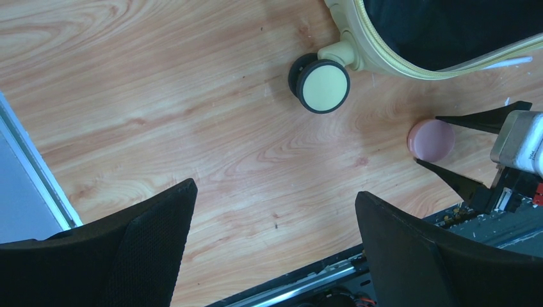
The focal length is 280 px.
Reading the image from its top edge downward, does the pink round disc come after the wheel?
Answer: yes
If you slide a sheet of paper down over the printed photo from its top edge, which of the wheel or the pink round disc gets hidden first?
Answer: the wheel
To stop the pink round disc from being pushed sideways into the wheel, which side of the pink round disc should a stopper go on, right or left, as the camera sees it?
Answer: left
Which direction, left or right, must x grow across the image so that the pink round disc gets a larger x than the wheel?
Answer: right
